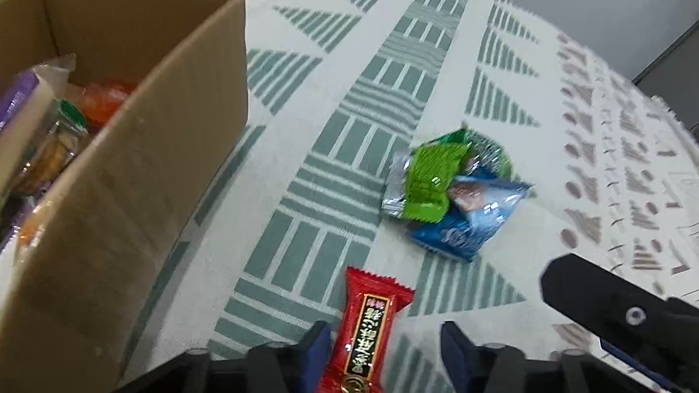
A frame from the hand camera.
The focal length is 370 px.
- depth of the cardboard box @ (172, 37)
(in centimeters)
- 11.9 cm, roughly.
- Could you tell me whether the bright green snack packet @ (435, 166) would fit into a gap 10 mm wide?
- no
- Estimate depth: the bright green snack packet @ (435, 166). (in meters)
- Looks like 0.182 m.
